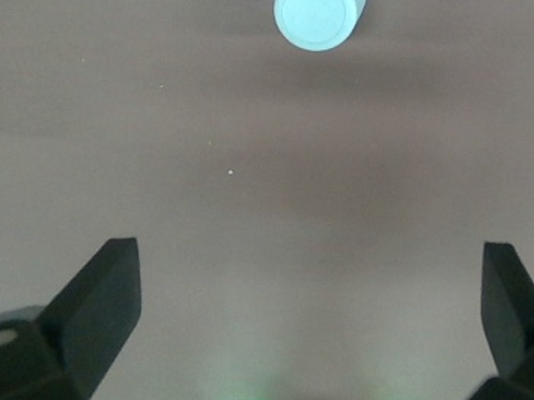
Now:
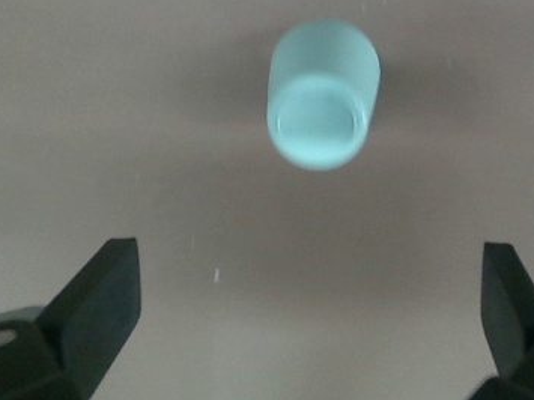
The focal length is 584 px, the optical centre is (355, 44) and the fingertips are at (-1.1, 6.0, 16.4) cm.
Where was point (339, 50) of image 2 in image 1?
out of view
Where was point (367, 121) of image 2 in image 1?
[357, 11]
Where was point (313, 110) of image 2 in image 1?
out of view
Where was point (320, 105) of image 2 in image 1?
out of view
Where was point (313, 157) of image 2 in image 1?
[313, 40]
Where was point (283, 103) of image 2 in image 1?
out of view
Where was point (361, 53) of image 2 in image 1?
out of view
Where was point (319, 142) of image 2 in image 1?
[316, 26]
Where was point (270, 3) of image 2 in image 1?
out of view
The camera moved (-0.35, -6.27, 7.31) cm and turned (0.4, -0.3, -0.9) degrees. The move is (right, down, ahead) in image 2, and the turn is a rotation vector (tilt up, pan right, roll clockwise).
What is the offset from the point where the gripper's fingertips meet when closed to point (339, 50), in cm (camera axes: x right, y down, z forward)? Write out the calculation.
Same point in image 1: out of view, so can't triangulate
Depth by eye ≈ 35.5 cm
Right of the camera = (x - centre x) · depth / focal length = (339 - 355) · 35.5 / 584 = -1.0 cm
Down from the camera = (y - centre y) · depth / focal length = (50 - 44) · 35.5 / 584 = 0.4 cm
Offset = (right, down, depth) - fingertips = (-1.0, 0.4, 35.5) - (-1.1, 6.0, 16.4) = (0.1, -5.6, 19.1) cm
If I closed now, would that point be between the fingertips? no
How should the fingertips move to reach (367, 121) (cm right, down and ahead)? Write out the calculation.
Same point in image 1: (357, 11)
Lens distortion: small
With the camera's turn undone = (357, 11) rotated by (-0.4, 0.3, 0.9) degrees = (361, 15)
Parallax in y = 15 - 121 = -106 px
Pixels from centre = 15 - 44 = -29 px
Depth = (focal length · move down - pixels from centre · move ahead) / parallax = (584 · (-6.27) - (-29) · 7.31) / (-106) = (-3661.68 - (-211.99)) / (-106) = -3449.69 / (-106) = 32.5 cm
Right of the camera = (x - centre x) · depth / focal length = (367 - 355) · 32.5 / 584 = 0.7 cm
Down from the camera = (y - centre y) · depth / focal length = (121 - 44) · 32.5 / 584 = 4.3 cm
Offset = (right, down, depth) - fingertips = (0.7, 4.3, 32.5) - (-1.1, 6.0, 16.4) = (1.8, -1.7, 16.1) cm
If I closed now, would that point be between the fingertips? no
